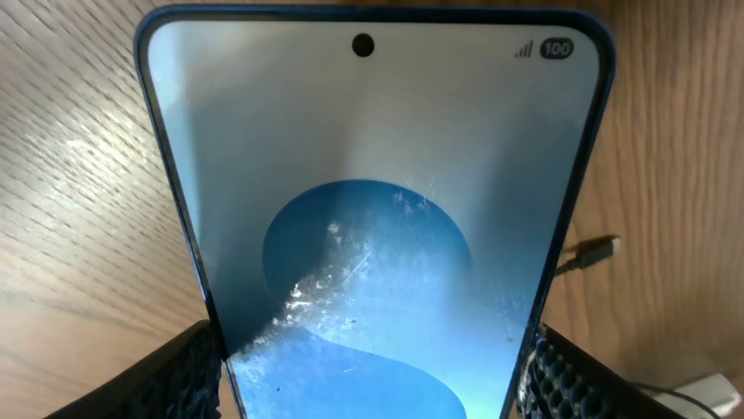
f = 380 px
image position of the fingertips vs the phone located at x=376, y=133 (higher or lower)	Lower.
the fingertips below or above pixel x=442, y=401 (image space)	Above.
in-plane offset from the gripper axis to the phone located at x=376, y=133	Right by 0 cm / up by 6 cm.
